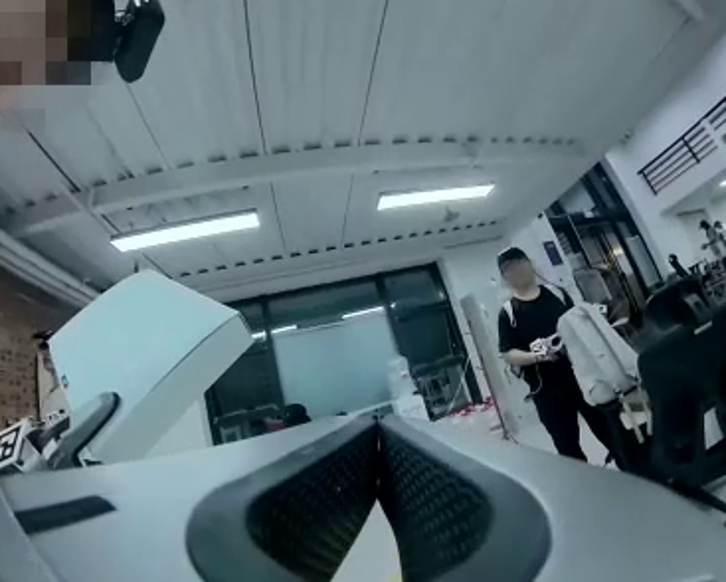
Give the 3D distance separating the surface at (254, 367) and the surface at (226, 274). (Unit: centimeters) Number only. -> 155.0
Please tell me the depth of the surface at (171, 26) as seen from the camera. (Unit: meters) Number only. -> 1.250
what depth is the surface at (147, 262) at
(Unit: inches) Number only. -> 147.0
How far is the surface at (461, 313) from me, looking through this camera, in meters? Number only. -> 5.049
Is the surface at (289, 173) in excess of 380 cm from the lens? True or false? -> false
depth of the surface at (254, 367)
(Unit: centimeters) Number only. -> 465.1
